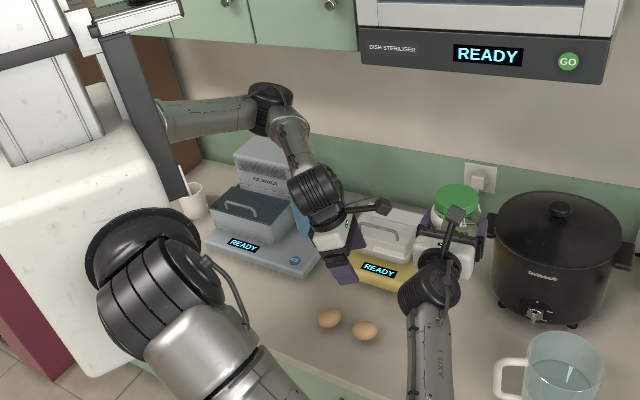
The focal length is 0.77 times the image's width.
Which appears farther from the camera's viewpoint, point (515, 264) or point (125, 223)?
point (515, 264)

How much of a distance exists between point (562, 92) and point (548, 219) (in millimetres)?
279

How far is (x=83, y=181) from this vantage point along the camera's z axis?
521mm

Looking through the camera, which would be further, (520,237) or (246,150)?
(246,150)

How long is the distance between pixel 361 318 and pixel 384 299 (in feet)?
0.256

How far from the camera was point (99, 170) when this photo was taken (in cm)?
53.3

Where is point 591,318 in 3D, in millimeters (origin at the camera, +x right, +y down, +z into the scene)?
(588, 257, 1078)

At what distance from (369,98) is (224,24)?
0.430m

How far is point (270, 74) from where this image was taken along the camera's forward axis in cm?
145.7

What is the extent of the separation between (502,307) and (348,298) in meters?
0.355

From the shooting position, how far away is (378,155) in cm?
142.7

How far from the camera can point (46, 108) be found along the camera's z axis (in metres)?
0.552

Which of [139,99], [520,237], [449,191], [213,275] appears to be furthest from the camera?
[520,237]

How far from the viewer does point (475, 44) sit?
80.0 cm

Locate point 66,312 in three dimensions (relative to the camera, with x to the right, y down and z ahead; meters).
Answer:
(-0.293, 0.130, 0.576)

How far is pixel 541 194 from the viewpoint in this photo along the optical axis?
1.118 m

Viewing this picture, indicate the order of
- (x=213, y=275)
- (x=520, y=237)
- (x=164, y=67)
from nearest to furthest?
(x=213, y=275) → (x=520, y=237) → (x=164, y=67)

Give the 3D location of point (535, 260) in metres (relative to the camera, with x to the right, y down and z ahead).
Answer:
(0.423, 0.119, 0.977)

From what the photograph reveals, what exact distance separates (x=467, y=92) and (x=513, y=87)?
4.14 inches

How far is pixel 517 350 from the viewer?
1.040 m

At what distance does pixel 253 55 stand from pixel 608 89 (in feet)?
2.998

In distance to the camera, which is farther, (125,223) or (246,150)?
(246,150)

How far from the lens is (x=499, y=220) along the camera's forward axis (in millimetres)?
1077
